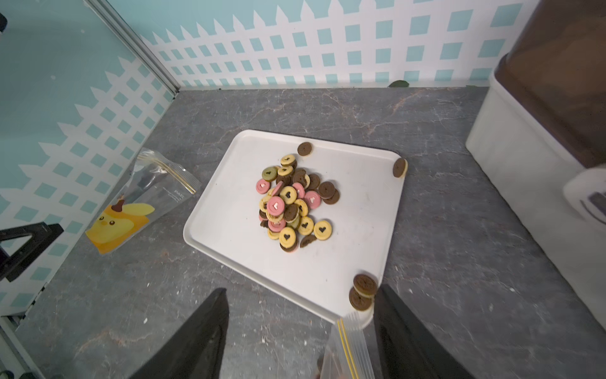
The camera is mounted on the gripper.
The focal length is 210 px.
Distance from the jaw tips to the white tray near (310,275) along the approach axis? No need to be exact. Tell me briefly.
About 7 in along the axis.
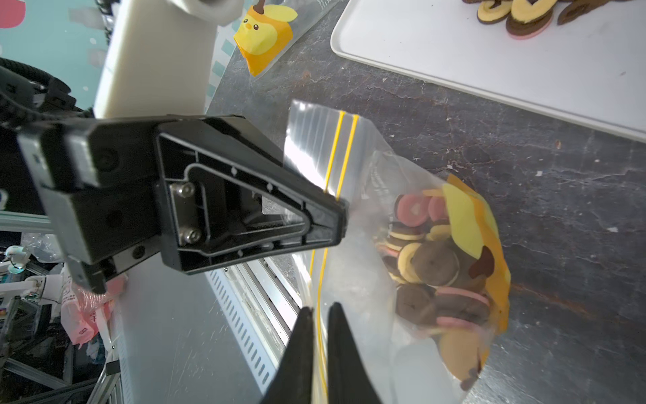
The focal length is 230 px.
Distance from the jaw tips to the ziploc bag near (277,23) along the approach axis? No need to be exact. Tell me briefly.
About 15 in along the axis.
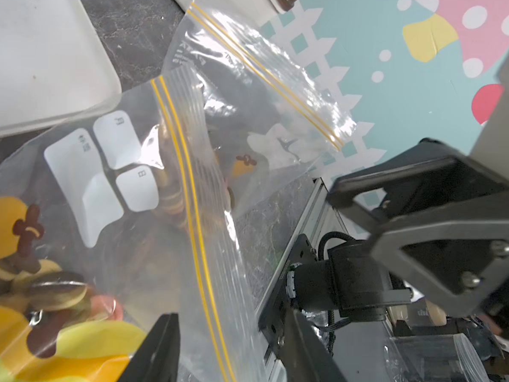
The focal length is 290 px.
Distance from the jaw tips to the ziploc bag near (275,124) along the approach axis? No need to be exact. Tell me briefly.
About 7 in along the axis.
